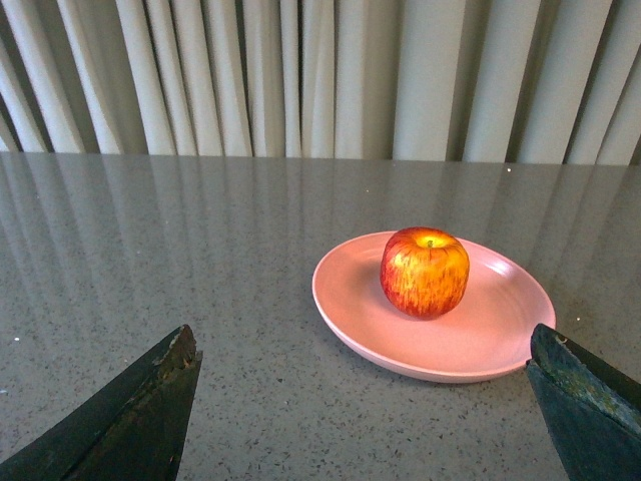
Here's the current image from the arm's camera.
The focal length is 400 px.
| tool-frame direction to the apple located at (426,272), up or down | down |
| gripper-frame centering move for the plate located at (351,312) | 1.8 centimetres to the right, then 14.9 centimetres down |
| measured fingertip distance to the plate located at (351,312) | 24.1 centimetres |
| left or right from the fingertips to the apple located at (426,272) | right |
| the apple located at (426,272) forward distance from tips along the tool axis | 17.3 centimetres |
